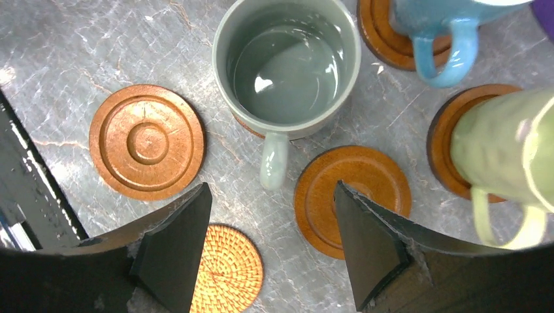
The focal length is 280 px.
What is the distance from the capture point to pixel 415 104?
0.264 meters

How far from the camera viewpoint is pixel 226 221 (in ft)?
0.916

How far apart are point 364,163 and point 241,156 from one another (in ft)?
0.379

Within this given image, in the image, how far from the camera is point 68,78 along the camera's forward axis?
270 mm

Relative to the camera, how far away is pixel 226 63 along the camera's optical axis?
0.635 feet

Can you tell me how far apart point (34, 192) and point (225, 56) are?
0.816 feet

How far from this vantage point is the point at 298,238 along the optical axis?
27.9cm

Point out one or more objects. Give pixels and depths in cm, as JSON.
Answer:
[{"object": "bare coaster", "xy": [363, 171], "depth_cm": 26.1}, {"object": "grey-teal mug", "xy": [287, 61], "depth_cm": 25.7}]

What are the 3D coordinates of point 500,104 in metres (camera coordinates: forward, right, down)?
(0.208, 0.167, -0.040)

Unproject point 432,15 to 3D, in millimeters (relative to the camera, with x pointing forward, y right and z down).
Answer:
(187, 105, -95)

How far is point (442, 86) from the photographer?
0.181 m

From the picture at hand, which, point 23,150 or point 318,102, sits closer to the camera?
point 318,102

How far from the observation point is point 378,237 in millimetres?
87

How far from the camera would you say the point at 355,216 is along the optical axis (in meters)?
0.111

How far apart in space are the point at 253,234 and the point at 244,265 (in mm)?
31

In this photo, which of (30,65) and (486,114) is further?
(30,65)

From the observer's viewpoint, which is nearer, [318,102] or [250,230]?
[318,102]

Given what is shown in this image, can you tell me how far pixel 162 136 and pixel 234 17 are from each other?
0.140 m
